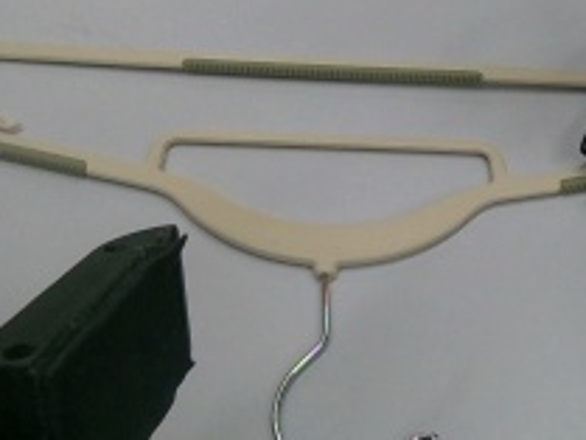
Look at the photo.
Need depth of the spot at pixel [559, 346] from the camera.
Seen from the camera, the spot at pixel [559, 346] lies at a depth of 20.7 cm.
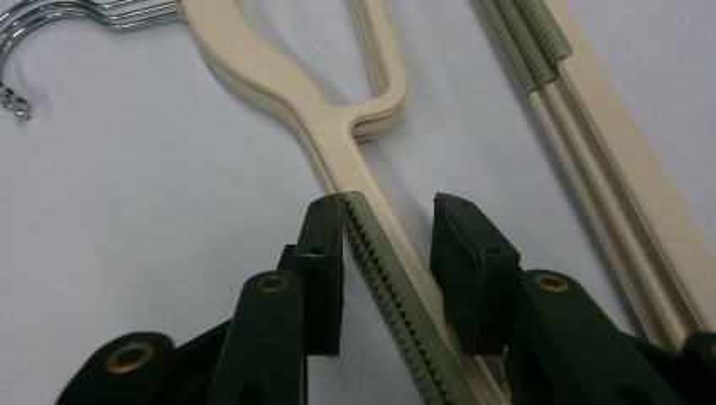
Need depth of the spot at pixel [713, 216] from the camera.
Seen from the camera, the spot at pixel [713, 216] lies at a depth of 11.1 cm.
